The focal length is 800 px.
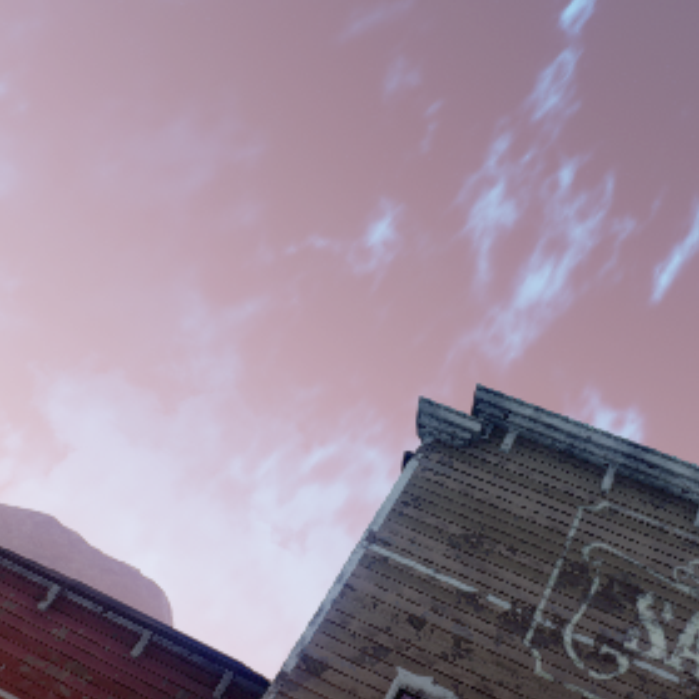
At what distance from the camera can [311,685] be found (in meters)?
11.3

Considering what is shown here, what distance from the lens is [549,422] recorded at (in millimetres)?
14379

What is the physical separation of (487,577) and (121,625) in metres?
7.21

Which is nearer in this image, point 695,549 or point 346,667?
point 346,667

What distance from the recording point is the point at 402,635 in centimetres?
1177

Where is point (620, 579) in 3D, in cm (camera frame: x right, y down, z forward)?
(443, 382, 1231)

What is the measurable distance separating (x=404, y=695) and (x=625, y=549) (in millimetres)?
6184

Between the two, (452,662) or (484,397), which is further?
(484,397)

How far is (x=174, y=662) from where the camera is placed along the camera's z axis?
1460cm

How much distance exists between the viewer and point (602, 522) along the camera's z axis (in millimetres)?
13132

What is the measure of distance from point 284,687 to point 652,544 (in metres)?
6.43

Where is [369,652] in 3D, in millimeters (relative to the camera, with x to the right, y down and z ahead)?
(341, 4603, 11587)

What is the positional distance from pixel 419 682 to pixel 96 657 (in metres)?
6.69

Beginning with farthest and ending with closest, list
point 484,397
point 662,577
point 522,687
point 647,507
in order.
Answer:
point 484,397 → point 647,507 → point 662,577 → point 522,687

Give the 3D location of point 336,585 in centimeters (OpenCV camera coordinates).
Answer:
(-14, 380, 1241)

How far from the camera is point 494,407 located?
48.6ft

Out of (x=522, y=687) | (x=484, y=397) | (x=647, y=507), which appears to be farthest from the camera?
(x=484, y=397)

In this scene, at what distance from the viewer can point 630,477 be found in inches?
543

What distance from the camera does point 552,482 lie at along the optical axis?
13.8m

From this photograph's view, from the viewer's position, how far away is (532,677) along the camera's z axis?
11.2 m

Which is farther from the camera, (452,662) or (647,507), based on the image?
(647,507)

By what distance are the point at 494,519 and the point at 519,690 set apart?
9.84 ft

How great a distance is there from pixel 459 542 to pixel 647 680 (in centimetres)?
360
